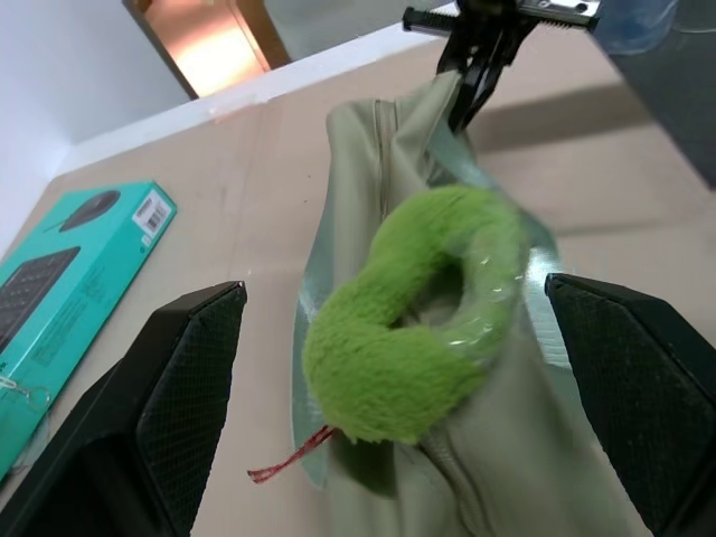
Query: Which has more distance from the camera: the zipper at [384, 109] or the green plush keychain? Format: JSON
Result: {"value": "zipper"}
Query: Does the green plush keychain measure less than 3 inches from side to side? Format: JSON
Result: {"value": true}
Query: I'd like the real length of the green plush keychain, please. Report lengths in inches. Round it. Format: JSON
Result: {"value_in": 3}
